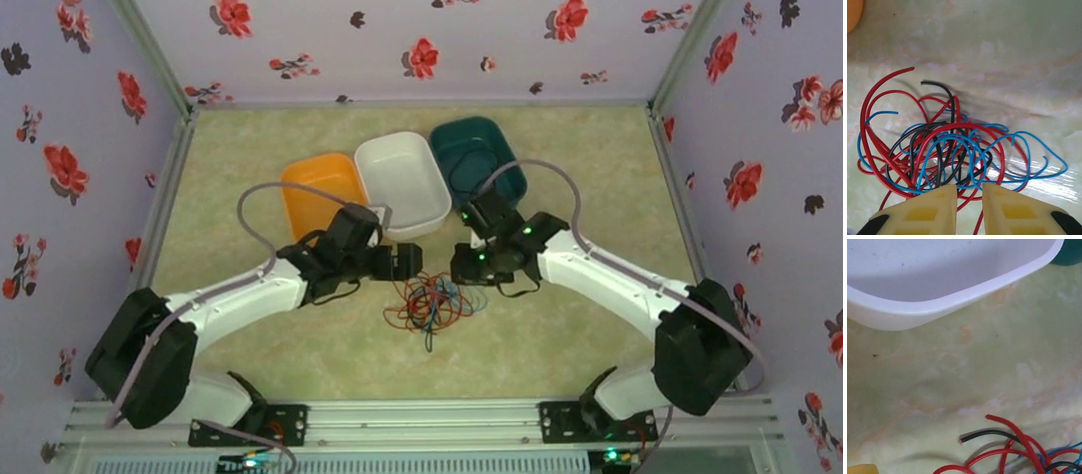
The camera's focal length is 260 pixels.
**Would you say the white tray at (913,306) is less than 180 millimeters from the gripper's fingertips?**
yep

